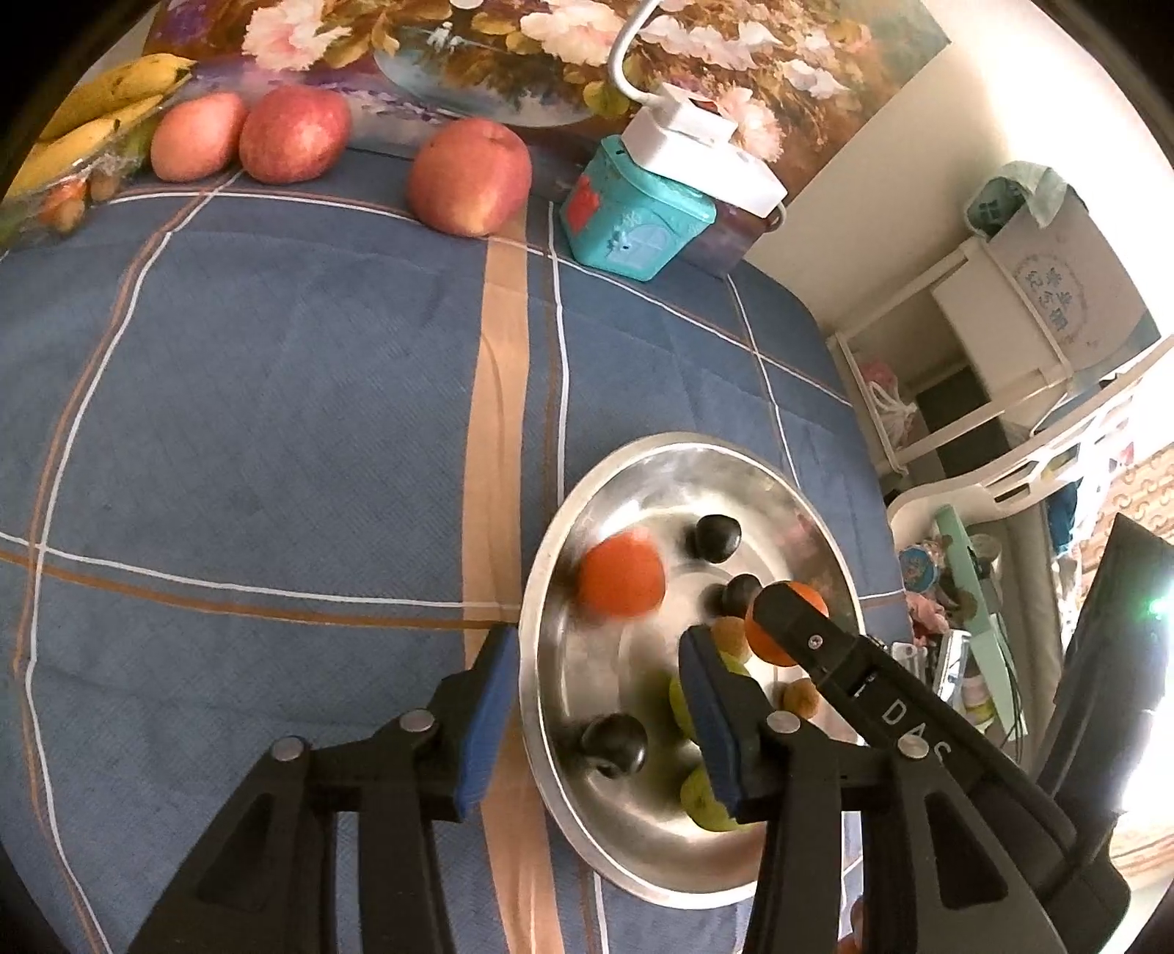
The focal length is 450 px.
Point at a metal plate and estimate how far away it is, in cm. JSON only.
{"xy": [629, 829], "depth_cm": 15.7}
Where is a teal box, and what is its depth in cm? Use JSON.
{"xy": [625, 216], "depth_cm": 23.9}
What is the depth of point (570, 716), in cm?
16.8
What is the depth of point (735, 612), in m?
0.222
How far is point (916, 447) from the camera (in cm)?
43.6
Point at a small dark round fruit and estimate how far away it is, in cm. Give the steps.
Pixel: (715, 534)
Edge pixels: (706, 560), (726, 515)
Apparent size = √((726 - 706)² + (560 - 515)²) = 49 px
Actual size ≈ 2.6 cm
Distance from the camera = focal length · actual size / apparent size = 450 · 2.6 / 49 = 23.9 cm
